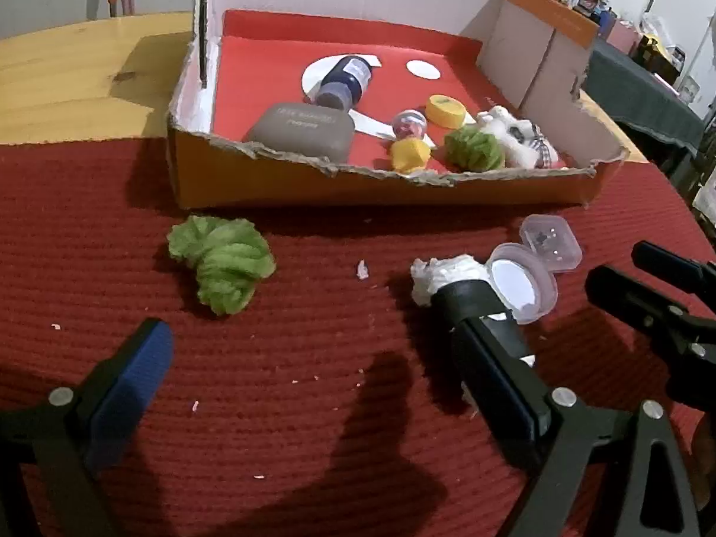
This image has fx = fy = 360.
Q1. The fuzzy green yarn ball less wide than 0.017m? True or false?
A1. False

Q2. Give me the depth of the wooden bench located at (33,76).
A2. Roughly 0.236m

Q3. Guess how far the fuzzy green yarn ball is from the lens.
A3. Roughly 0.118m

